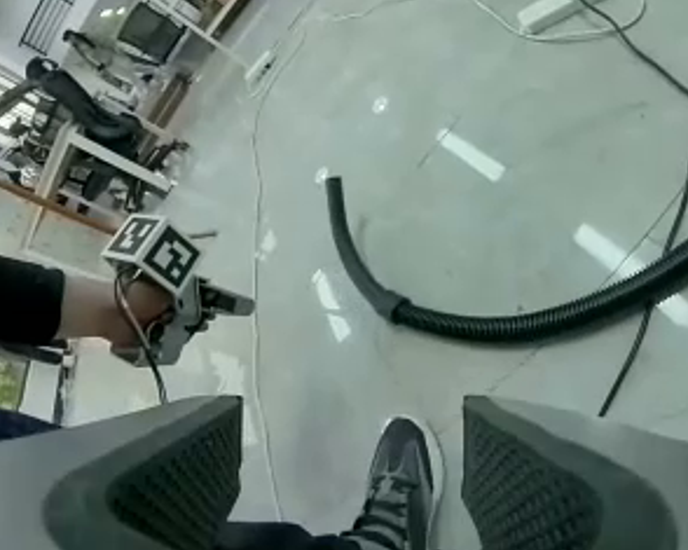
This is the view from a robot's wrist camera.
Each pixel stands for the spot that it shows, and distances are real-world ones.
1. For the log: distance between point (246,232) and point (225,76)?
1.793 meters.
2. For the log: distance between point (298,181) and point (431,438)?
0.745 meters.
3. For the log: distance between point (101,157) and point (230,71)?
1.062 meters.
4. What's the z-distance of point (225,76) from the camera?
2.229 meters.
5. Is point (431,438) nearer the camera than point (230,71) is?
Yes.
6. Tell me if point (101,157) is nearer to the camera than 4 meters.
Yes.
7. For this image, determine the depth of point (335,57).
1.092 meters.
